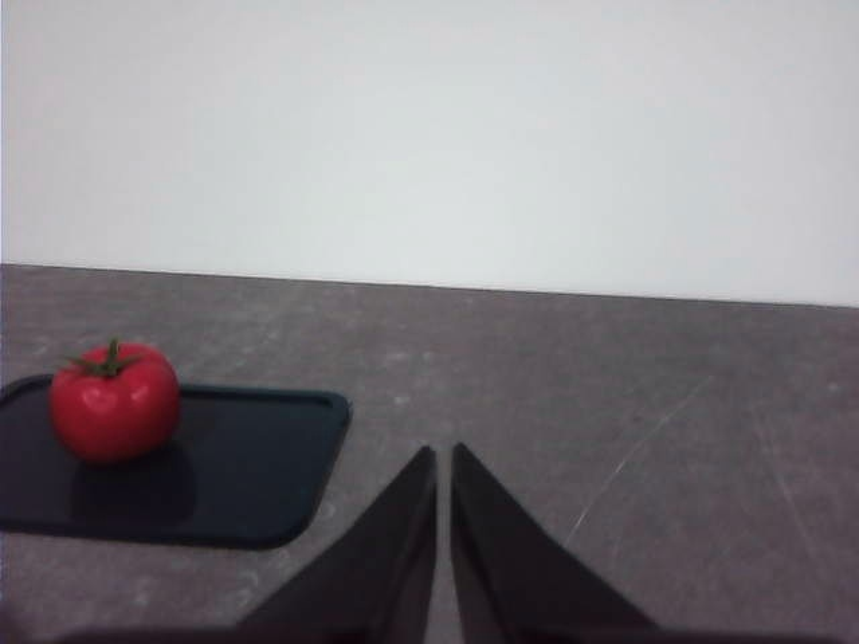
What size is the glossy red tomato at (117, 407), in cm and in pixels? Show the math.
Actual span: about 7.3 cm
Edges: (93, 350), (138, 455)
Span in pixels = sqrt((138 - 93)^2 + (455 - 350)^2) = 114 px
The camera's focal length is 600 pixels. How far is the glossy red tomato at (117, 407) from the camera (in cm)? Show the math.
Depth = focal length * actual span / span in pixels = 600 * 7.3 / 114 = 38.4 cm
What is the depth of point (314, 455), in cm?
40.8
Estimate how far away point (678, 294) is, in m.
0.71
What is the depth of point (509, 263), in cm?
71.6
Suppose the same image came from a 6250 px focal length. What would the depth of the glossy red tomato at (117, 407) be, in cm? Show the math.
Depth = focal length * actual span / span in pixels = 6250 * 7.3 / 114 = 400.2 cm
